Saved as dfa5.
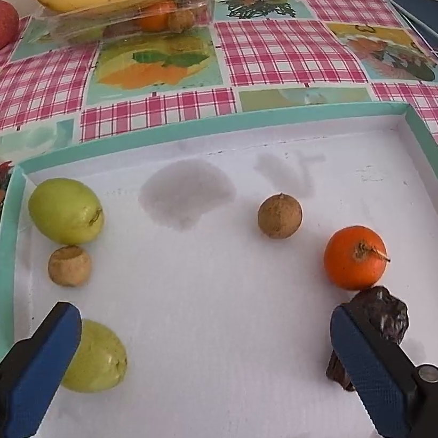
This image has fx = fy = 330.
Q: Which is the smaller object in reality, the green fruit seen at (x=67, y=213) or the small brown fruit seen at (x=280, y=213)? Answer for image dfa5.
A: the small brown fruit
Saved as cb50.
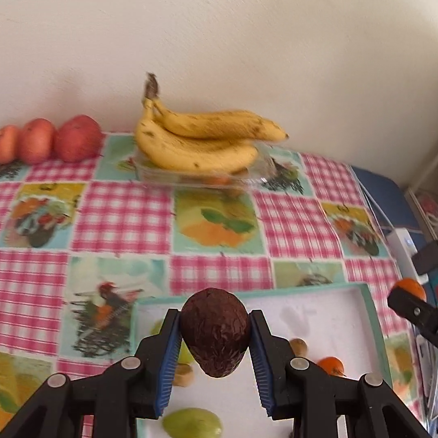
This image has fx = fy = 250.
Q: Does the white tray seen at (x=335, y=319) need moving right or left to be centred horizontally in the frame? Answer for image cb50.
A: left
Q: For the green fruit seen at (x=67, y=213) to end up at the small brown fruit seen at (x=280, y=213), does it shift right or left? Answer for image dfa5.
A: right
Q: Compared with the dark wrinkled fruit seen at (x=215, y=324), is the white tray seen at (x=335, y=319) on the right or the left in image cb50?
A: right
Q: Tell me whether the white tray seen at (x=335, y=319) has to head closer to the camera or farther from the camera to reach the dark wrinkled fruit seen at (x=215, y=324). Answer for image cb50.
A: closer
